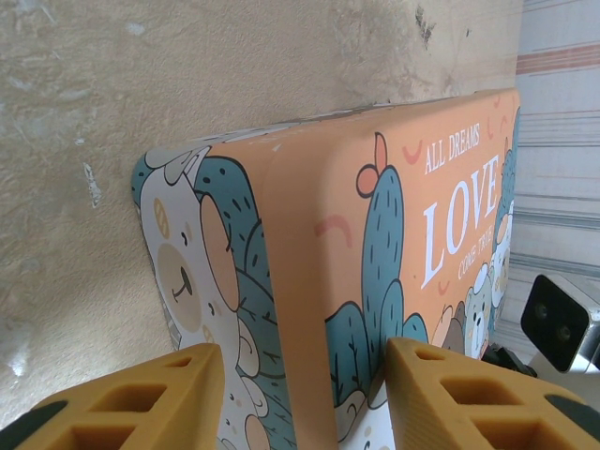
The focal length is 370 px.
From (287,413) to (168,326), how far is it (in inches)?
2.25

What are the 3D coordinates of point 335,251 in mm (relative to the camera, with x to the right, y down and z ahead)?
(7, 5, 68)

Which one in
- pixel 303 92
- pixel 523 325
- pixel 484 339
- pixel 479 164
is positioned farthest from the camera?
pixel 523 325

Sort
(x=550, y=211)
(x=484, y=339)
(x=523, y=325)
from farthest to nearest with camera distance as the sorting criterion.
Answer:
(x=550, y=211) → (x=523, y=325) → (x=484, y=339)

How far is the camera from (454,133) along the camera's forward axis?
11.0 centimetres

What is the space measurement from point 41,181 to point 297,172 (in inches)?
2.75

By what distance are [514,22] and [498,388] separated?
52.4cm

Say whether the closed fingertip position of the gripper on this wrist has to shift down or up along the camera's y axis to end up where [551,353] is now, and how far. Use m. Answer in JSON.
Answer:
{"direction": "down", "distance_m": 0.040}

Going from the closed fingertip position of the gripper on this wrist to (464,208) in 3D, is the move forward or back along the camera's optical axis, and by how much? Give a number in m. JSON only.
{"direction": "forward", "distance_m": 0.036}

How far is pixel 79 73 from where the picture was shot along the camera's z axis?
0.313 feet

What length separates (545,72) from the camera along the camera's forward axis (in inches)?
20.51

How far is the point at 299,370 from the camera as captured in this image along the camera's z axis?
80 mm

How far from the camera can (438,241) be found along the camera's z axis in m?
0.11

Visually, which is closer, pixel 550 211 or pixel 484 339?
pixel 484 339

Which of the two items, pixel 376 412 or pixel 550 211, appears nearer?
pixel 376 412

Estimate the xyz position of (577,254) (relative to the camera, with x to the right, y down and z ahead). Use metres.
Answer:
(0.413, 0.047, 0.530)

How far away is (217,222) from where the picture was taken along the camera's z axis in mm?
84

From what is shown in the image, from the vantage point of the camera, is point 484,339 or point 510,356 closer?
point 484,339

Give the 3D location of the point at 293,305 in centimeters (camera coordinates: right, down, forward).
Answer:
(0.0, 1.7, 7.4)

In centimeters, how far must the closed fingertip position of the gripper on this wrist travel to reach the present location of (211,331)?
2.7

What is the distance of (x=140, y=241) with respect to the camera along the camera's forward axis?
4.51 inches

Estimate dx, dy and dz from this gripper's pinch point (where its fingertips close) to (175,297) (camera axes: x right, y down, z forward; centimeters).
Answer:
(-3.8, -1.1, 1.9)

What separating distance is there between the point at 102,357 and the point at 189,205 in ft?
0.19

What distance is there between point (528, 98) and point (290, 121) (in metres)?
0.54

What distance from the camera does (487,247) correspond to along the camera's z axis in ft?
0.55

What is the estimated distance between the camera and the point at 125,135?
10.7 centimetres

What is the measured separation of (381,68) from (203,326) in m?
0.18
